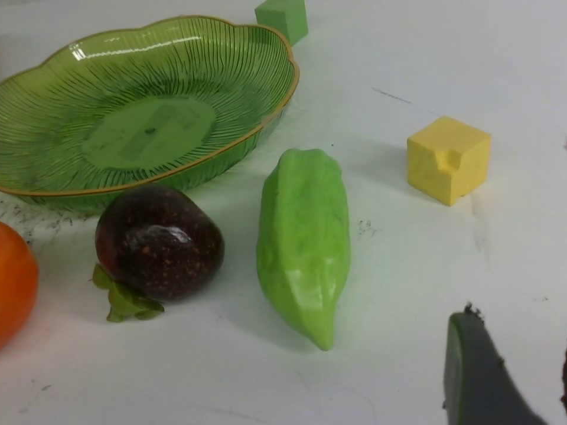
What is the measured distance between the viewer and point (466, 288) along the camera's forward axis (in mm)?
270

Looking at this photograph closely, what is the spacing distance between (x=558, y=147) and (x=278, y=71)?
0.212 metres

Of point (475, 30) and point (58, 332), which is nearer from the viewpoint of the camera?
point (58, 332)

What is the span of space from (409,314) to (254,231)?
0.365 ft

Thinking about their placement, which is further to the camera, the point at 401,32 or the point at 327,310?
the point at 401,32

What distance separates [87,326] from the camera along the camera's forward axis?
0.295 meters

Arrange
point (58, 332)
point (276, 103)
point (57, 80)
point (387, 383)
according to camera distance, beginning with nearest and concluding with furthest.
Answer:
1. point (387, 383)
2. point (58, 332)
3. point (276, 103)
4. point (57, 80)

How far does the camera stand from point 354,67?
1.519ft

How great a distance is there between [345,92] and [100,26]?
335 mm

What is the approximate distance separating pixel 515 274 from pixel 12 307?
0.253 metres

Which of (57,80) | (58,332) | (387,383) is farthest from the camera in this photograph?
(57,80)

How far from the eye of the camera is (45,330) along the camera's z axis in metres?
0.298

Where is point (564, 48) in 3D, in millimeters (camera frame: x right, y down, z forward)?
(229, -134, 429)

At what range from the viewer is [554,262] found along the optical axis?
27.3 centimetres

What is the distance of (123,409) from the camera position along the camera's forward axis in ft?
0.833

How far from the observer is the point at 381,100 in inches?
16.47

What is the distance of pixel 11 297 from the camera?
0.270 metres

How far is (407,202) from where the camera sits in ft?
1.070

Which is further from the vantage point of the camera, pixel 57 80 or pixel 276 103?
pixel 57 80

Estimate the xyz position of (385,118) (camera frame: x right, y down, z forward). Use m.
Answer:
(0.076, -0.070, 0.397)

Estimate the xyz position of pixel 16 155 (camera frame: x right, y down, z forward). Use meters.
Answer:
(-0.196, -0.042, 0.410)

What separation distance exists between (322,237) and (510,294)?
0.100 m

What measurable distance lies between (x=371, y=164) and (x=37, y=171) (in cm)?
24.3
